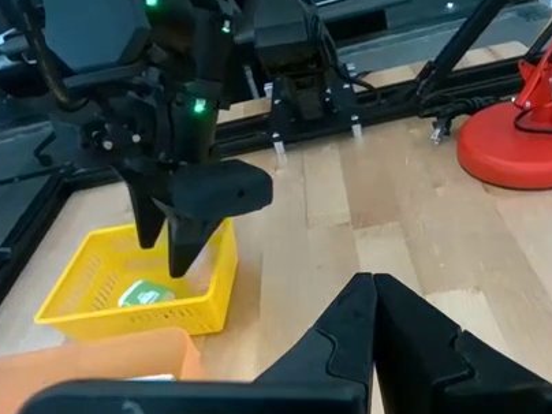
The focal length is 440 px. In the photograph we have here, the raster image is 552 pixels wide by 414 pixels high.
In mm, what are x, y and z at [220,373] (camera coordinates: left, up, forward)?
(42, -130, 348)

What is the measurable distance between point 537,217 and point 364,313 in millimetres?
374

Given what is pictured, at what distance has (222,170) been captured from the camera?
0.314 meters

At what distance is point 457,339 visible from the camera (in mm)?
67

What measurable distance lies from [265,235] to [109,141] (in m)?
0.205

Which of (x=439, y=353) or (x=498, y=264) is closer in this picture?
(x=439, y=353)

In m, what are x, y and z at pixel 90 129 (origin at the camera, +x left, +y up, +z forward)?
(0.116, 0.049, 0.299)

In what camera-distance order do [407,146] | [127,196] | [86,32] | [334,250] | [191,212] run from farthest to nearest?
1. [127,196]
2. [407,146]
3. [334,250]
4. [191,212]
5. [86,32]

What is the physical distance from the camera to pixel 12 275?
0.526m

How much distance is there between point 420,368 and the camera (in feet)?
0.215

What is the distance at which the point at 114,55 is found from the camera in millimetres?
269

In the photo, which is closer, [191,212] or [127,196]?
[191,212]

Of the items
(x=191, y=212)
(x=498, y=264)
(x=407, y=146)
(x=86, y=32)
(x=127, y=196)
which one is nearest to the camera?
(x=86, y=32)

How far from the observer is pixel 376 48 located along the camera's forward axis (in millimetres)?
824

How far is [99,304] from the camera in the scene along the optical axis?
429mm

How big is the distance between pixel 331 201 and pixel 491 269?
0.188m

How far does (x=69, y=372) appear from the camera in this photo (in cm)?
33.7

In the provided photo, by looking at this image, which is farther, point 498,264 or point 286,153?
point 286,153

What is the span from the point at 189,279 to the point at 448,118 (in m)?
0.352

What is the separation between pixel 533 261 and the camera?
0.342 meters

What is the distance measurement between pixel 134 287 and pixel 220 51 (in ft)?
0.714

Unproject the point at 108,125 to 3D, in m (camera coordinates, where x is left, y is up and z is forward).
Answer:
(0.105, 0.052, 0.299)

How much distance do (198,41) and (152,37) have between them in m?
0.033
